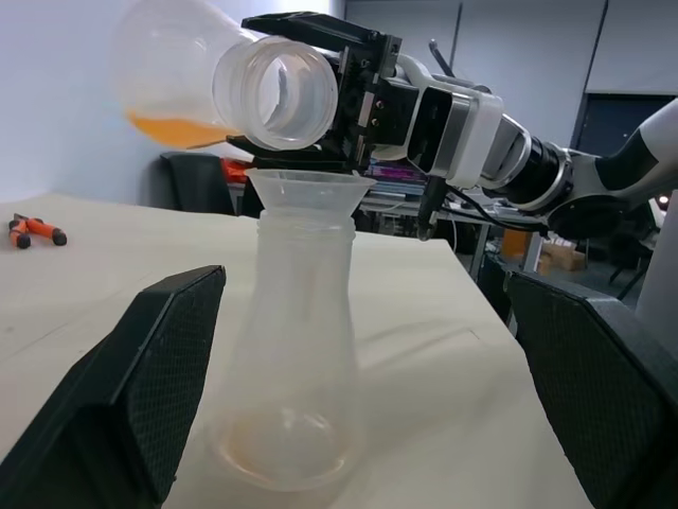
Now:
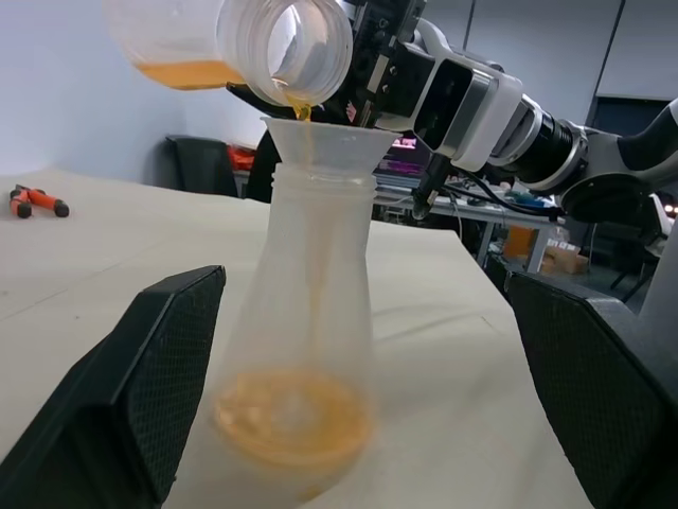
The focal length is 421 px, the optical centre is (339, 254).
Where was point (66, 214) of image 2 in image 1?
[64, 243]
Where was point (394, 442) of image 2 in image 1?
[383, 464]
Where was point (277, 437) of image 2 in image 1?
[270, 465]
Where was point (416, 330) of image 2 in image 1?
[407, 347]
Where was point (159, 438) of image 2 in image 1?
on the gripper
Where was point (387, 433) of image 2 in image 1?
[376, 455]
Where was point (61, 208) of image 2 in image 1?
[59, 237]
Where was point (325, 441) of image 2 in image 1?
[317, 467]
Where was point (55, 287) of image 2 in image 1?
[56, 321]
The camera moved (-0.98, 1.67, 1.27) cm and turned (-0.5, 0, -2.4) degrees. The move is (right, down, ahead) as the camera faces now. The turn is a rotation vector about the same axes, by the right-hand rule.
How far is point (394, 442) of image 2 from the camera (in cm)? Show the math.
Match in image 1: (383, 464)
Lens distortion: small
With the camera's turn undone = (383, 464) rotated by (0.5, 0, 2.4) degrees = (374, 461)
Shift in x = 374 - 394 = -20 px
Pixels from centre = 374 - 339 = 35 px
Depth = (focal length * move right - pixels from centre * move ahead) / shift = (421 * (-0.98) - 35 * 1.27) / (-20) = (-412.58 - 44.45) / (-20) = -457.03 / (-20) = 22.9 cm
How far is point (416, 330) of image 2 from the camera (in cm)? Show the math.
Match in image 1: (407, 347)
Lens distortion: small
With the camera's turn undone = (407, 347) rotated by (0.5, 0, 2.4) degrees = (403, 346)
Shift in y = 346 - 330 = 16 px
Pixels from centre = 346 - 254 = 92 px
Depth = (focal length * move down - pixels from centre * move ahead) / shift = (421 * 1.67 - 92 * 1.27) / 16 = (703.07 - 116.84) / 16 = 586.23 / 16 = 36.6 cm
